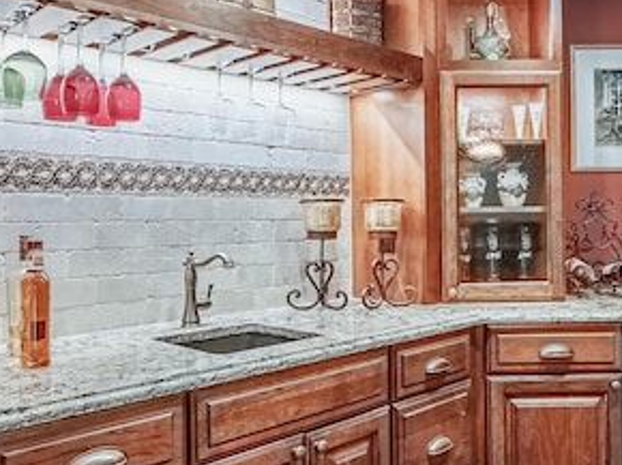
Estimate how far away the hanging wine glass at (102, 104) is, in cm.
175.1
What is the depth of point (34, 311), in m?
1.661
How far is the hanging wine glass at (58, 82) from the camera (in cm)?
171.1
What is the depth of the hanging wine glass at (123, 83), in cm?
177.8
